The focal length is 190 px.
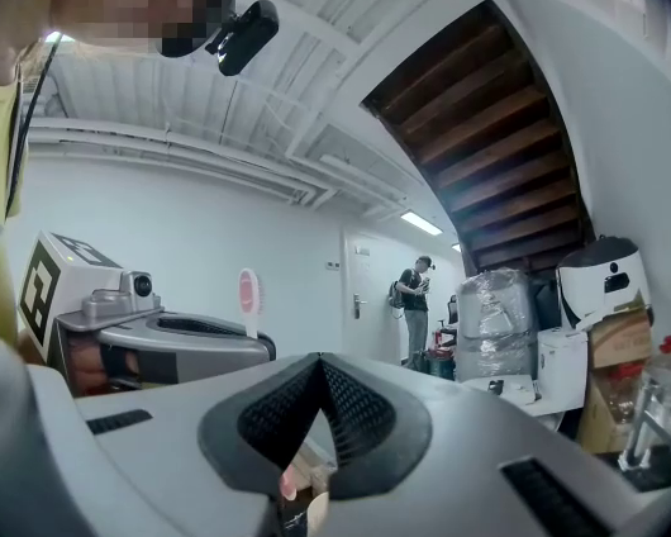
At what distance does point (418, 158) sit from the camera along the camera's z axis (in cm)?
154.2

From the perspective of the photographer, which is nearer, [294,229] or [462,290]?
[462,290]

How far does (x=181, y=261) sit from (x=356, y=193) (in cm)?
227.8

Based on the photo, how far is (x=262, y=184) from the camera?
2.028 m

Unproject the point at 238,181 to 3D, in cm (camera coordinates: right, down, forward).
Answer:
(-105.6, -95.7, 183.2)

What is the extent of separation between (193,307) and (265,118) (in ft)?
6.288

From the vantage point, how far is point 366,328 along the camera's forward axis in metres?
2.692

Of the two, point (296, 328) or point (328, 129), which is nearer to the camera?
point (328, 129)

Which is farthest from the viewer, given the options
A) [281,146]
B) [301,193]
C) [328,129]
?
[301,193]

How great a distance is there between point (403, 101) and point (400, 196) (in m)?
1.380

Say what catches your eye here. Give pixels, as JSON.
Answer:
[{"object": "cup", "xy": [317, 511]}]

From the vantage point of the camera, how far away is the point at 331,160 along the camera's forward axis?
1.747 m

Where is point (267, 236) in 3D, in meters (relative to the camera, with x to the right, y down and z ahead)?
(-0.764, -0.366, 2.057)

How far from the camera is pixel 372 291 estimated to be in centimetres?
291.3

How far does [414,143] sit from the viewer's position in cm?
148.0

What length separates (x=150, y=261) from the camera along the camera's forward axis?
1.277 m

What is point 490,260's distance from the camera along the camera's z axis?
1.938 metres

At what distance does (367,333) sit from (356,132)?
8.164 feet
